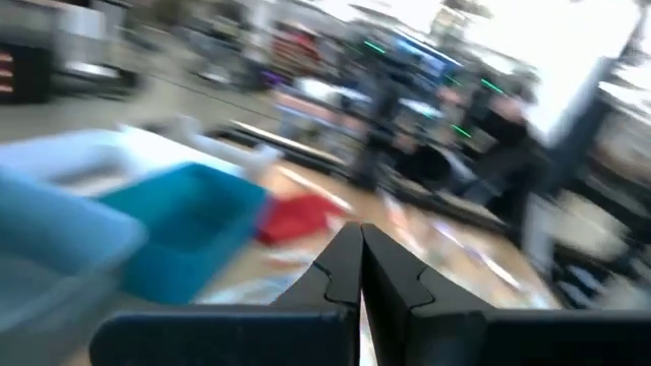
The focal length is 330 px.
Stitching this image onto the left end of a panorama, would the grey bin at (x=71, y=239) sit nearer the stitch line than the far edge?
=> no
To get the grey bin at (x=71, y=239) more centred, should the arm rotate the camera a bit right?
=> no
